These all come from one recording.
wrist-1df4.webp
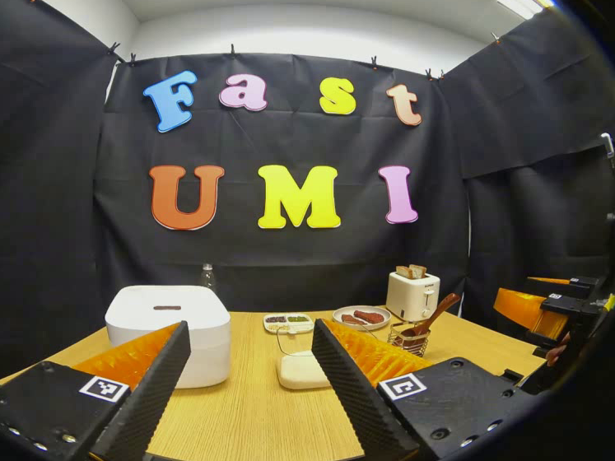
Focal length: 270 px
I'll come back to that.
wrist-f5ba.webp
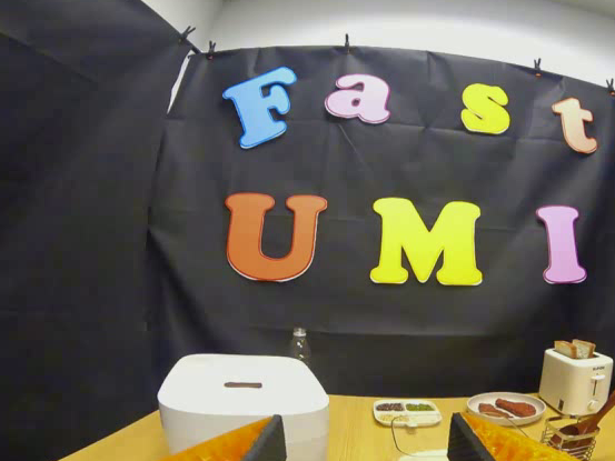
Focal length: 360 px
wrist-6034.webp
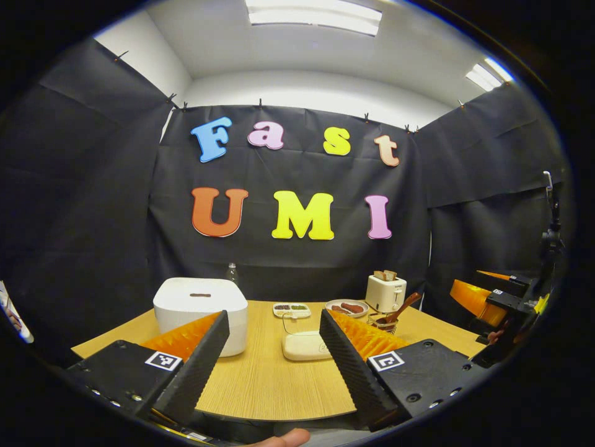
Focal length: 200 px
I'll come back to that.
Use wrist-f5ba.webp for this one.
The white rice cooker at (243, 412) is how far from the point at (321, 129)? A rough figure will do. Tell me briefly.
About 40 inches, straight-line.
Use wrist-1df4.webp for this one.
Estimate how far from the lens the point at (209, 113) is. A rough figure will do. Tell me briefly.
Around 39 inches.
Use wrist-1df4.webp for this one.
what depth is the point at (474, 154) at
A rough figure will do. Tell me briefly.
The depth is 45 inches.
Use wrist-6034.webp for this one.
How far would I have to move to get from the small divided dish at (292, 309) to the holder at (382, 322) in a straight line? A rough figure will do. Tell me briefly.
About 16 inches apart.
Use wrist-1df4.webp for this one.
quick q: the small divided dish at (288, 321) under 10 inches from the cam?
no
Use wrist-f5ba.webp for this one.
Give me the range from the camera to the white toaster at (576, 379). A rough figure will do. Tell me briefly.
The white toaster at (576, 379) sits about 22 inches away.
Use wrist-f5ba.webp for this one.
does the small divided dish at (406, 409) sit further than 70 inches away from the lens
no
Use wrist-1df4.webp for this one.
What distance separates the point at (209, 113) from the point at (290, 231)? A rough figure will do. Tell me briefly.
~27 inches
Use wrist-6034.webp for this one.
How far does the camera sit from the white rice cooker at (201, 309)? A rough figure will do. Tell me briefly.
14 inches from the camera.
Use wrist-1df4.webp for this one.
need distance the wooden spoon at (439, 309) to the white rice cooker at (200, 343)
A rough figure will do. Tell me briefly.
approx 20 inches
